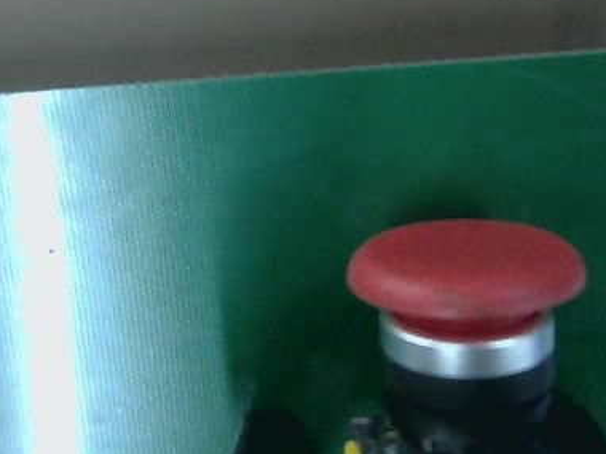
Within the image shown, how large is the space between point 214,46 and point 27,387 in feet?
0.341

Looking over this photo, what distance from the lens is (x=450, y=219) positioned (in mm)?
144

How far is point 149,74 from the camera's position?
214mm

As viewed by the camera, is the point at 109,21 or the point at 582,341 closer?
the point at 582,341

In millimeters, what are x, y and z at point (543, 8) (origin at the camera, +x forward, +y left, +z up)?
(202, -68, 62)

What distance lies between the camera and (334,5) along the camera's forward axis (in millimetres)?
206

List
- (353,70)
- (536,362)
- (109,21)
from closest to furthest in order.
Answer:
1. (536,362)
2. (353,70)
3. (109,21)

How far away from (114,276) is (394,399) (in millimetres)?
62

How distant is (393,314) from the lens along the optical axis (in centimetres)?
12.6

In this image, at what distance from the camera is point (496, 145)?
142mm

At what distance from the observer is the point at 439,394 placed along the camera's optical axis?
119 millimetres

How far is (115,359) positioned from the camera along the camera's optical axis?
0.155 m

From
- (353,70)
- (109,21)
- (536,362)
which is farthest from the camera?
(109,21)

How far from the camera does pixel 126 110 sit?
5.69 inches

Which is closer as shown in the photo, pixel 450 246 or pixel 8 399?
pixel 450 246

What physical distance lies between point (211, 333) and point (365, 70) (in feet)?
0.200

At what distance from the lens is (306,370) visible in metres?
0.153

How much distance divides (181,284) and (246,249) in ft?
0.049

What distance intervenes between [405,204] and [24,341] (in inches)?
3.21

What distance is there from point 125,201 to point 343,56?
0.287 ft

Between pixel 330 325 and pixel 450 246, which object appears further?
pixel 330 325

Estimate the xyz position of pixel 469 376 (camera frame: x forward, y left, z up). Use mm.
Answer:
(117, -26, -24)

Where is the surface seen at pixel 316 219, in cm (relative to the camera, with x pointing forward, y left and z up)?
(14.7, -0.3, 0.2)
